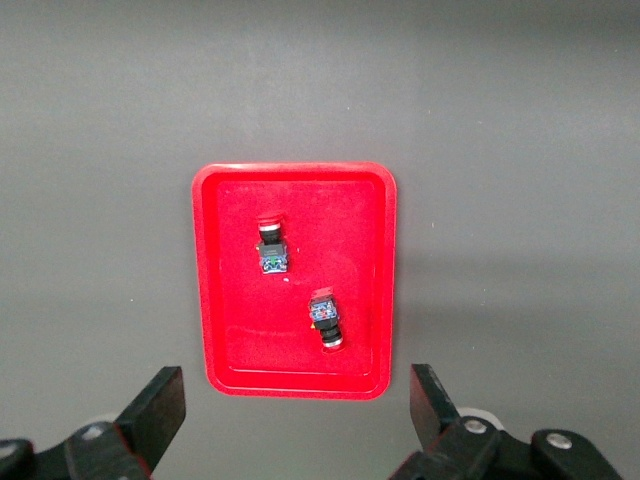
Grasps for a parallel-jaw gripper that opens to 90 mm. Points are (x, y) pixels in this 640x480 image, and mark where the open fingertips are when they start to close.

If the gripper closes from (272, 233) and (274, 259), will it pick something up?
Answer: No

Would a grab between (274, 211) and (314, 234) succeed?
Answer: No

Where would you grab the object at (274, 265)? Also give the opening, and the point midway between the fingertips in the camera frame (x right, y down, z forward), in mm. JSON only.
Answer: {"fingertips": [[252, 250], [294, 242]], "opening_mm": 60, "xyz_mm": [-68, 3, 534]}

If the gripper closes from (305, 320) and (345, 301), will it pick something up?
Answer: Yes

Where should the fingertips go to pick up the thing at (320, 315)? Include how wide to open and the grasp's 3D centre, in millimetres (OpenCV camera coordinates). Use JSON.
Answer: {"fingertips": [[310, 326], [347, 313]], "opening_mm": 56, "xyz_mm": [9, 107, 550]}

